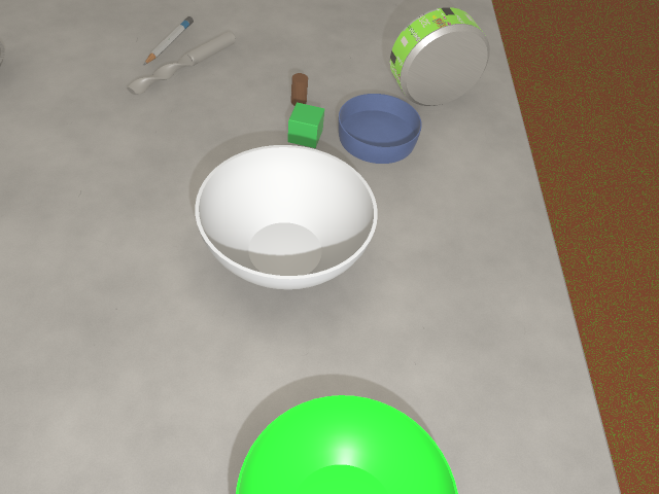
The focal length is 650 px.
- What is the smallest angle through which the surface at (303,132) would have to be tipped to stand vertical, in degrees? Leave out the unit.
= 0
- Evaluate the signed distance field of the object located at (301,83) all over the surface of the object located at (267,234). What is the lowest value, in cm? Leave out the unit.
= 11.3
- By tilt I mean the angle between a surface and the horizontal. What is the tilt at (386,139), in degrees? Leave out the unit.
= 0
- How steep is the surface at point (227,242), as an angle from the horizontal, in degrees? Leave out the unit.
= 47
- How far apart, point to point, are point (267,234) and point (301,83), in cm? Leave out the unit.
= 16.0
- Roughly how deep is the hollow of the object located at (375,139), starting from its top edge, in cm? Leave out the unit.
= 1.7
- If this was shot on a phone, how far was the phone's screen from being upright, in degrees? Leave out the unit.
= 50
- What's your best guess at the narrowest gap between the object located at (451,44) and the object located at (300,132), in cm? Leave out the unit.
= 7.4
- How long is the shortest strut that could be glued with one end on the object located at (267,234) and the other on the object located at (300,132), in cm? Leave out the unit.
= 6.1
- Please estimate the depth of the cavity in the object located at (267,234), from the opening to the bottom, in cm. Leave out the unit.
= 4.7
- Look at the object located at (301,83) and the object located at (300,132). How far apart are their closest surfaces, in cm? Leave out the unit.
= 2.5
